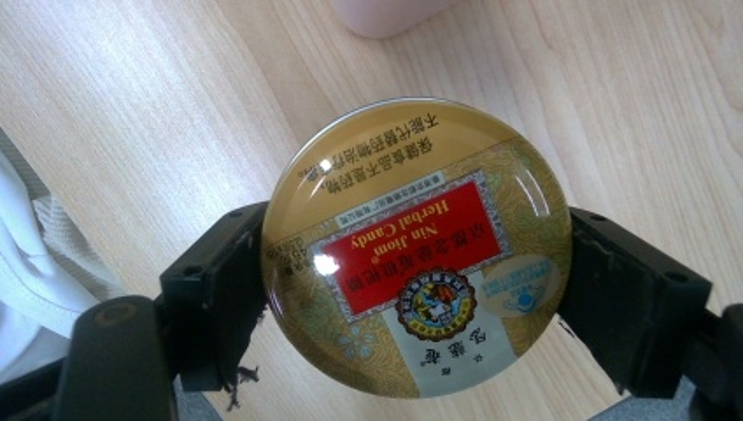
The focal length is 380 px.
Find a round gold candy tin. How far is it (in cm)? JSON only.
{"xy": [416, 258], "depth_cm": 8.1}
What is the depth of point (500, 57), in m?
0.197
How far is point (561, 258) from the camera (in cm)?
8.5
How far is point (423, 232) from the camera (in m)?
0.080
